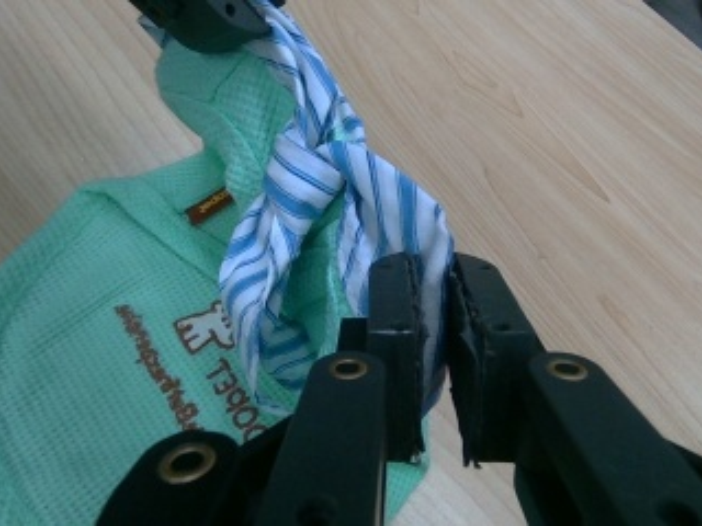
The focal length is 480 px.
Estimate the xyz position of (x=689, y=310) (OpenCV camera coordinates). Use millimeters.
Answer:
(176, 25, 233)

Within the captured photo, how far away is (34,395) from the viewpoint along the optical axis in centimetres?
17.8

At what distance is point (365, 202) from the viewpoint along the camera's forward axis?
0.10 metres

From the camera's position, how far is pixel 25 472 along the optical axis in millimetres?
167

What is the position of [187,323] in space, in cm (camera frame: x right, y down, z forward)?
(-6.4, 2.4, 19.5)

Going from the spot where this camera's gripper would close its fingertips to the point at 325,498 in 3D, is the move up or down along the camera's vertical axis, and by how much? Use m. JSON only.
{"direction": "down", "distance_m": 0.017}

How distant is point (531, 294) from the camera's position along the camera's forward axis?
0.738ft

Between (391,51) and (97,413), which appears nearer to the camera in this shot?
(97,413)

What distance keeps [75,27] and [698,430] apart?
0.37 meters

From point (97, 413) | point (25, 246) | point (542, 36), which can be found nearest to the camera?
point (97, 413)

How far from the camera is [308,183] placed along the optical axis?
0.10 metres

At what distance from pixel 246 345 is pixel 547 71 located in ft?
0.95

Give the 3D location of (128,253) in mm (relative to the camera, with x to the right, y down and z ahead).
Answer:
(-91, -4, 205)

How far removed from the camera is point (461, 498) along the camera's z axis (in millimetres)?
182

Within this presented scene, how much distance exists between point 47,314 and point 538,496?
0.625 feet

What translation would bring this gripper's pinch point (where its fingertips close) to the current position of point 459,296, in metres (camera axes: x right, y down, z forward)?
(0.001, 0.000, -0.028)

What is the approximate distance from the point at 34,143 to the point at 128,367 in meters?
0.12

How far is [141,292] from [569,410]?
17.9 centimetres

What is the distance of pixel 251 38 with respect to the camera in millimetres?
114

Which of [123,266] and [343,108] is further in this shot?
[123,266]

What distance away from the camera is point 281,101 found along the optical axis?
0.390 feet

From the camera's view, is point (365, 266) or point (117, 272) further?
point (117, 272)

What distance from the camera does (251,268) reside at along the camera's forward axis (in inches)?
3.93

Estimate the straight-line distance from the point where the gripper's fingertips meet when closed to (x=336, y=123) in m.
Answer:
0.05

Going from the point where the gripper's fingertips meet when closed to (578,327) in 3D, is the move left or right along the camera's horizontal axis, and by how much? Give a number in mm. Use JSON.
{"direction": "right", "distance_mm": 91}

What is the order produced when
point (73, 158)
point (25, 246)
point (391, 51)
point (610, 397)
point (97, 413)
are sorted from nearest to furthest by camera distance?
point (610, 397)
point (97, 413)
point (25, 246)
point (73, 158)
point (391, 51)

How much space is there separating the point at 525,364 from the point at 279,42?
96 millimetres
